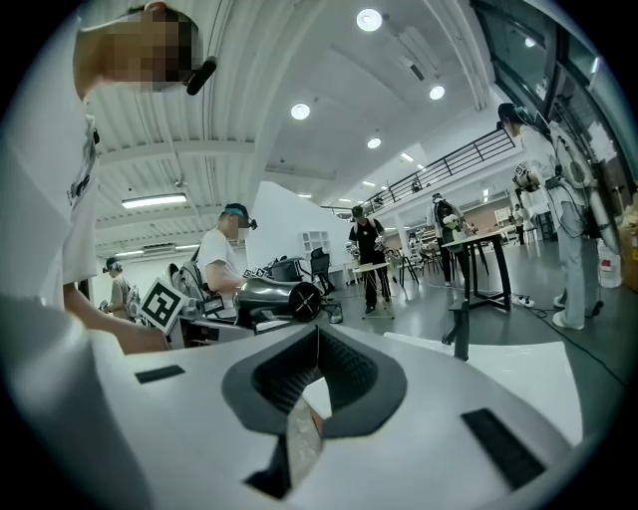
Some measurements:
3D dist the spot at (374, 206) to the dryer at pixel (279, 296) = 7.93m
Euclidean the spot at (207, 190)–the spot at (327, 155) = 5.46m
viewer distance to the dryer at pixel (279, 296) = 0.19m
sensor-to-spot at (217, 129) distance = 1.28m
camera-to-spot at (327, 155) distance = 6.10m
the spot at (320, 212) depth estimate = 4.76m
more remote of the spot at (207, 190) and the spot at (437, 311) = The spot at (207, 190)
